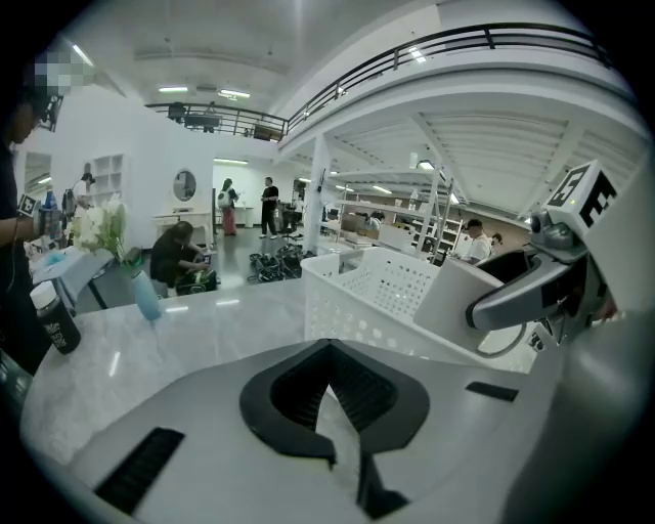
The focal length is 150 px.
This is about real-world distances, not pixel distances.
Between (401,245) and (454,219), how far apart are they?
17.583ft

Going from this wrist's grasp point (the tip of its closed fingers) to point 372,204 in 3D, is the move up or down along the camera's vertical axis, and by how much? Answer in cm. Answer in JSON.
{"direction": "up", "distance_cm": 76.9}

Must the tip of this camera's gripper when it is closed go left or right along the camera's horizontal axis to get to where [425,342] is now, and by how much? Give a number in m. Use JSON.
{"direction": "right", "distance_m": 0.068}

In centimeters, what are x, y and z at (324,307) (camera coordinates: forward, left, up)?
(17.2, 0.3, -4.9)

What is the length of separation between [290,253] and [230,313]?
2327 mm

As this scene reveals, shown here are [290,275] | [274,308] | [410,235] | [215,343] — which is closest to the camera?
[215,343]

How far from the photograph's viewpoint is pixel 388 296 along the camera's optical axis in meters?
0.364

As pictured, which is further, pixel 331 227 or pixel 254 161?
pixel 254 161

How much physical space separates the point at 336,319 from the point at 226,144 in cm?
508.8

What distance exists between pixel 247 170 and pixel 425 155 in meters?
4.786

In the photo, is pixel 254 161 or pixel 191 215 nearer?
pixel 191 215

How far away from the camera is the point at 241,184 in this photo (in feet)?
13.249

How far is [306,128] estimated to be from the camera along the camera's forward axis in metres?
2.550

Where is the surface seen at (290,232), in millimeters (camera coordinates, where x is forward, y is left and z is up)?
(4717, 1176, 994)

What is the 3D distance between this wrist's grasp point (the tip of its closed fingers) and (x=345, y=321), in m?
0.047

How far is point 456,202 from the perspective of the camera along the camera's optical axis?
4130mm

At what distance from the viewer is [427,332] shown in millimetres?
100

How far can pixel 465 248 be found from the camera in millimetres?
4476

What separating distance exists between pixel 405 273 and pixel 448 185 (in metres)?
1.937

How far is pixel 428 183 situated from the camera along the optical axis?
154.9 centimetres

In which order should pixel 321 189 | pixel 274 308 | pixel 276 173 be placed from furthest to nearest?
pixel 276 173 → pixel 321 189 → pixel 274 308

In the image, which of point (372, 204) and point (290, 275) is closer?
point (372, 204)

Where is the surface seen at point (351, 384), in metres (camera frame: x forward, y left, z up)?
(0.073, -0.013, -0.067)

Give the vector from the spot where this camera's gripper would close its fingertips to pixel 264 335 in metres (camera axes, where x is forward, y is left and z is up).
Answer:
(0.210, 0.151, -0.108)

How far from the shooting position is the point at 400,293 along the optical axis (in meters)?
0.342

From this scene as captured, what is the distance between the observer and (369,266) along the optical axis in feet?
1.129

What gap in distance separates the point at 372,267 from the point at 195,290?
1.796 meters
